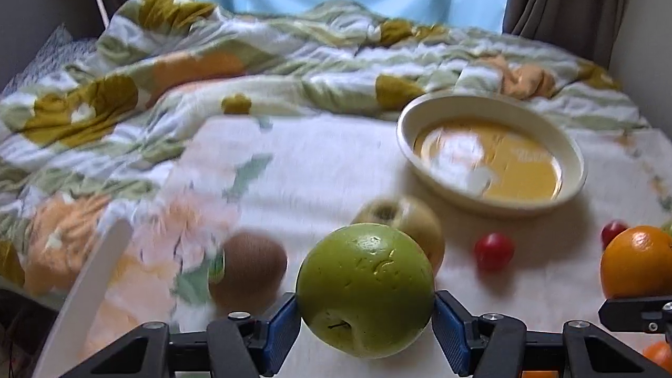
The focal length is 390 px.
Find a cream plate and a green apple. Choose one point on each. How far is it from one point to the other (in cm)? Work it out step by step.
Cream plate: pixel (429, 111), depth ≈ 41.9 cm
Green apple: pixel (365, 284), depth ≈ 12.3 cm
Offset across the image ≈ 15.1 cm
Depth offset = 41.9 - 12.3 = 29.6 cm
Straight-line distance = √(offset across the image² + depth offset²) = √(15.1² + 29.6²) = 33.2 cm
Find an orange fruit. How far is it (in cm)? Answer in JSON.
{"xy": [642, 263], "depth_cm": 15.9}
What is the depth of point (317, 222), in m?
0.32
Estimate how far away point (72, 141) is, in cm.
68.8
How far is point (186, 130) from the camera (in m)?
0.70
